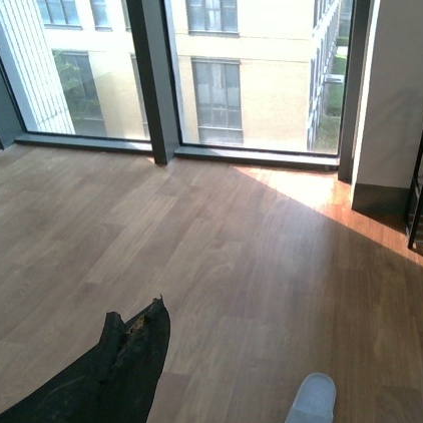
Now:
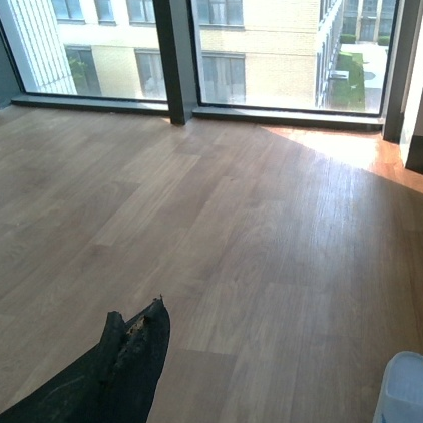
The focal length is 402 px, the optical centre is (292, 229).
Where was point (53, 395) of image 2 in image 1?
on the gripper
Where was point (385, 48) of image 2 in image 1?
hidden
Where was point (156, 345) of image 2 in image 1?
on the gripper
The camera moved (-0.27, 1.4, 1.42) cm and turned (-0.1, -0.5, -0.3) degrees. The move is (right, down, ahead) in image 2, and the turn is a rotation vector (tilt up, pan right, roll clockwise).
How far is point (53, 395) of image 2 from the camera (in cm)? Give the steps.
Match in image 1: it moves with the camera, so can't triangulate
Estimated depth ≈ 6.7 cm
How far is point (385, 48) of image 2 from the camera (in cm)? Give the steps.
Match in image 1: hidden, so can't triangulate
Estimated depth ≈ 153.5 cm
